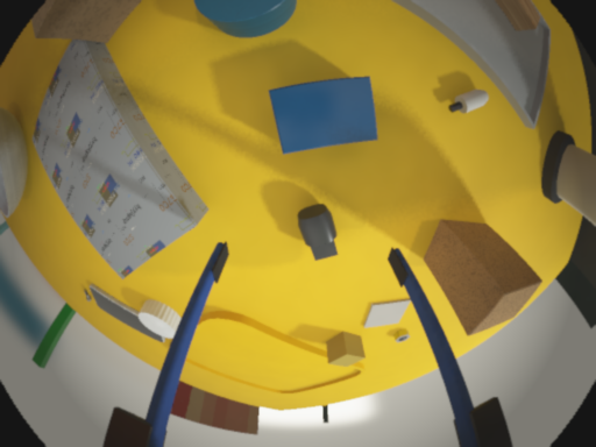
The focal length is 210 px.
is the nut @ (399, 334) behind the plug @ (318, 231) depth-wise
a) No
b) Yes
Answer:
b
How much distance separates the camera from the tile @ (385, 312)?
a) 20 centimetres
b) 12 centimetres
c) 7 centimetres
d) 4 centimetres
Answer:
a
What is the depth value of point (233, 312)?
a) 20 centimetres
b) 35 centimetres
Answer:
a
